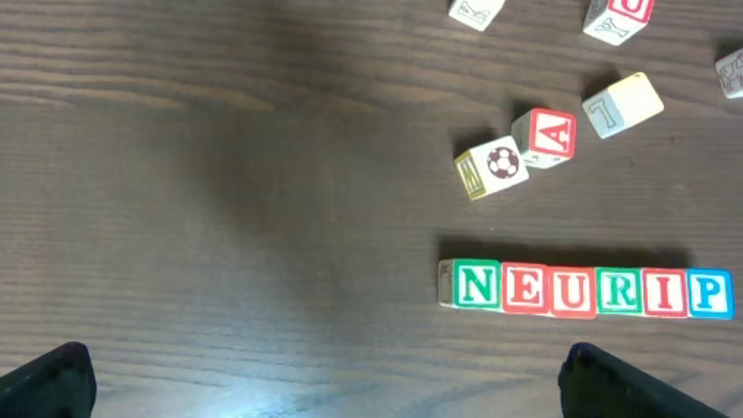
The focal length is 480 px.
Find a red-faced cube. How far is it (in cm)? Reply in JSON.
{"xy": [545, 128], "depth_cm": 30.5}
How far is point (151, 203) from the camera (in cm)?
30.9
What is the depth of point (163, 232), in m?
0.307
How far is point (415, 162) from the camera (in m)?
0.327
